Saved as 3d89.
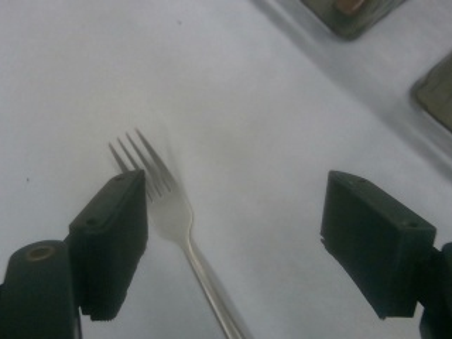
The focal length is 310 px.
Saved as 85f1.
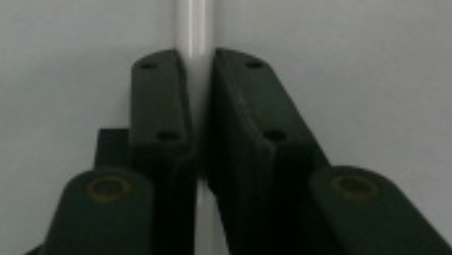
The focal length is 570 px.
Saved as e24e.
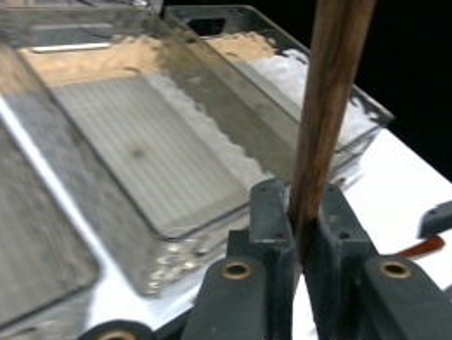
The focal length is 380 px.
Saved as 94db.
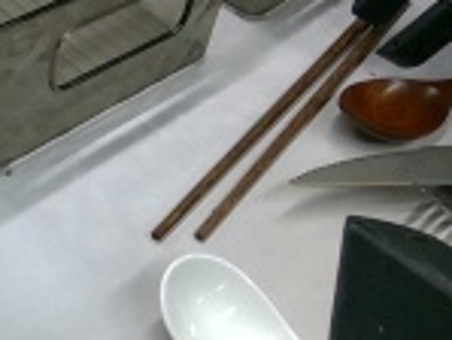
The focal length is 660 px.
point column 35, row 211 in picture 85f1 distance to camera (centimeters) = 11
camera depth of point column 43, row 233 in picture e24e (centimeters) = 25
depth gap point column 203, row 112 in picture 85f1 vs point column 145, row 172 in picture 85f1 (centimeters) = 2
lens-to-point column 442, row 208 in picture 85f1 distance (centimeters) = 12
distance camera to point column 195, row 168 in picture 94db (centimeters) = 31
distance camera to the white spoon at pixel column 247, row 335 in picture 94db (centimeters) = 24
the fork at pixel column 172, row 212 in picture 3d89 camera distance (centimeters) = 17
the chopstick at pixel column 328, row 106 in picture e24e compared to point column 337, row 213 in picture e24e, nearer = chopstick at pixel column 328, row 106 in picture e24e
